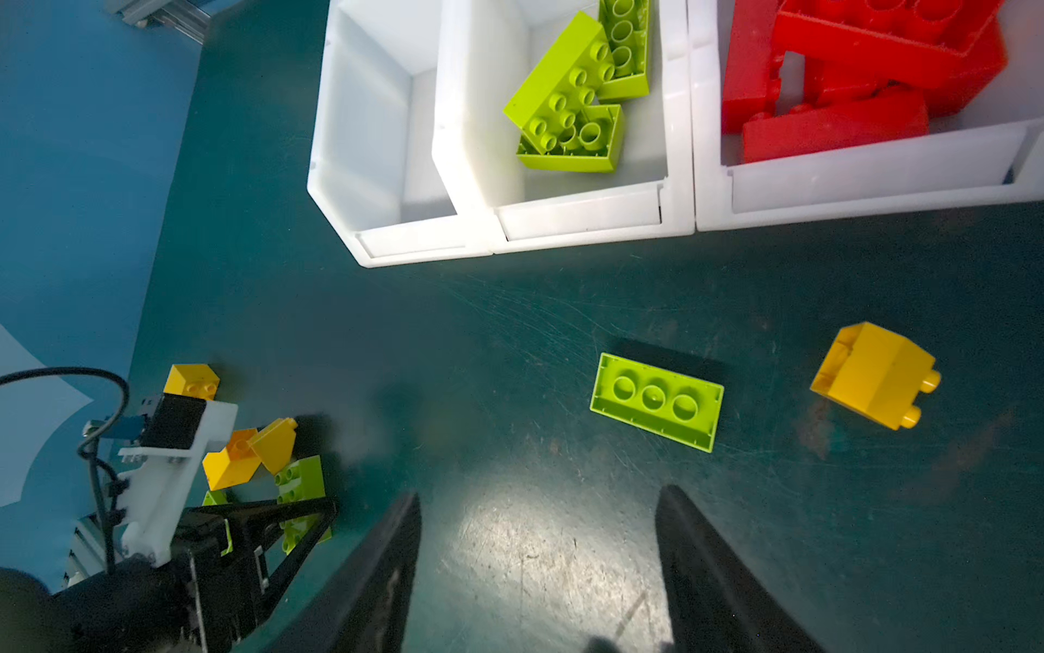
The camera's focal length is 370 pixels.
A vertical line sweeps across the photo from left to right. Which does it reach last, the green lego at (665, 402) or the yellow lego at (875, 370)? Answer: The yellow lego
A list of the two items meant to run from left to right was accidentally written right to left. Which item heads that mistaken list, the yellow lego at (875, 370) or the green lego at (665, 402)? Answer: The yellow lego
